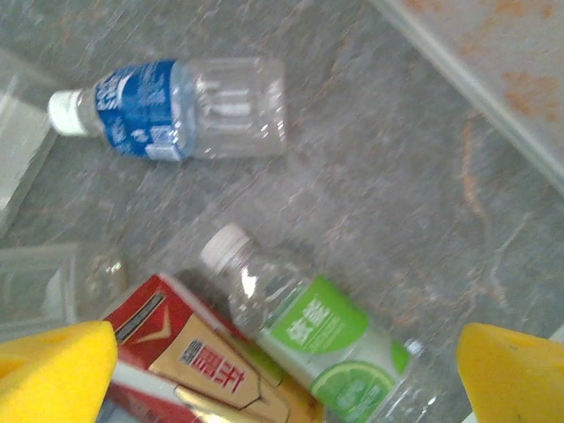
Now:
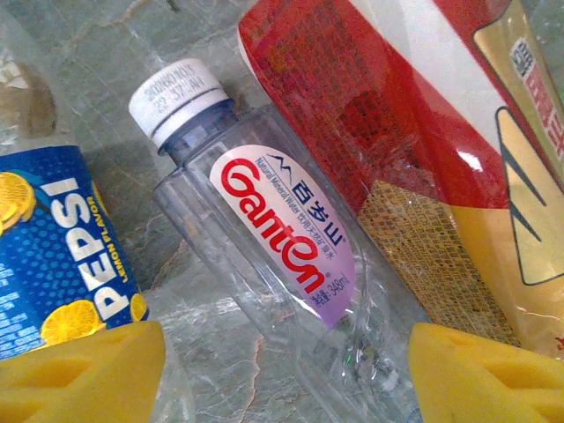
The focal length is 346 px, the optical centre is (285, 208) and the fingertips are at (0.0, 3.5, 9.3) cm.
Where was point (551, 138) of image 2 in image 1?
[217, 381]
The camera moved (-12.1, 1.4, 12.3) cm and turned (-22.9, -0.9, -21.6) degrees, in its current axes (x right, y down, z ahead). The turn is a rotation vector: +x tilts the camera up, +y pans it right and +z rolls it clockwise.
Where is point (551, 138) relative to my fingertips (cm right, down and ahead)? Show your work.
Same point in image 1: (217, 381)
Lens distortion: small
Without the rotation = (217, 381) rotated by (22.9, 0.9, 21.6) degrees = (200, 201)
Shift in x = 200 - 551 = -351 px
Pixels from centre = 200 - 285 = -85 px
Depth = (focal length * move right - pixels from centre * move ahead) / shift = (346 * (-12.1) - (-85) * 12.3) / (-351) = (-4186.6 - (-1045.5)) / (-351) = -3141.1 / (-351) = 8.9 cm
Right of the camera = (x - centre x) * depth / focal length = (551 - 285) * 8.9 / 346 = 6.8 cm
Down from the camera = (y - centre y) * depth / focal length = (138 - 208) * 8.9 / 346 = -1.8 cm
From the fingertips = (right, down, depth) - fingertips = (6.8, -1.8, 8.9) - (0.0, 3.5, 9.3) = (6.8, -5.3, -0.4) cm
Between the fingers? no
